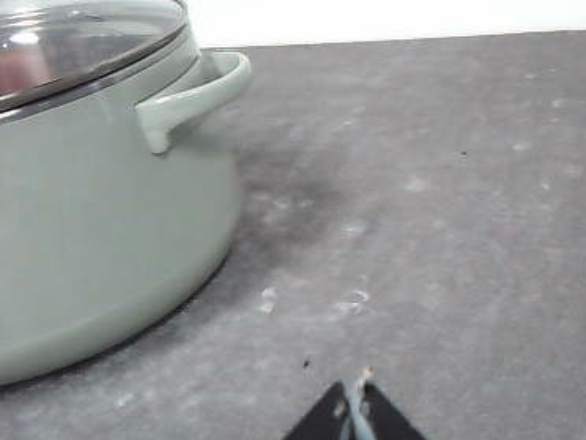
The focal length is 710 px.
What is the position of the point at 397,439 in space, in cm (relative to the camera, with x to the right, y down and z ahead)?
(1.5, 3.2, 10.2)

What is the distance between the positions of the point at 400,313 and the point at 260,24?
575mm

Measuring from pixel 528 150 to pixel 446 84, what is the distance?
0.551 ft

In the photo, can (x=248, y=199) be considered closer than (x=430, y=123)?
Yes

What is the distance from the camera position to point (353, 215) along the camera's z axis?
45.7 centimetres

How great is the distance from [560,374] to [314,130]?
0.35m

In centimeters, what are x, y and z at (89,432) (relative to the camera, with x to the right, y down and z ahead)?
(-9.1, 9.6, 32.4)

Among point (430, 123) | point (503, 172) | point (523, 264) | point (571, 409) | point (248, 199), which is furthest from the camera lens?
point (430, 123)

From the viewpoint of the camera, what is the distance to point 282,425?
0.999 ft

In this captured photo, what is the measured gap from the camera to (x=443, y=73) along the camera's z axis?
664 mm

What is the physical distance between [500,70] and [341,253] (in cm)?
31.9

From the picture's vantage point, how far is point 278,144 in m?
0.59

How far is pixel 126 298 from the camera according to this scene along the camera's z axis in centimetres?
34.4

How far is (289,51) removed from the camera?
2.685 ft

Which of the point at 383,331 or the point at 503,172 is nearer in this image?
the point at 383,331

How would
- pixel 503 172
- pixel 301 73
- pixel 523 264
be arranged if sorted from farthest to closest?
pixel 301 73, pixel 503 172, pixel 523 264

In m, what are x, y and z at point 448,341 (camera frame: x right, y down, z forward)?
(0.074, 0.058, 0.331)

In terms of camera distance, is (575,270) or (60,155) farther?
(575,270)

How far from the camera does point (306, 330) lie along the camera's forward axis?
0.36 metres

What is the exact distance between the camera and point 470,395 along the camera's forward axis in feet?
0.97

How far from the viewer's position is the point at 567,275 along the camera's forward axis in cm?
35.8

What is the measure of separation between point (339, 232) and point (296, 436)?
13.38 inches

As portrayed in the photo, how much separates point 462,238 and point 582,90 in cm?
24.3
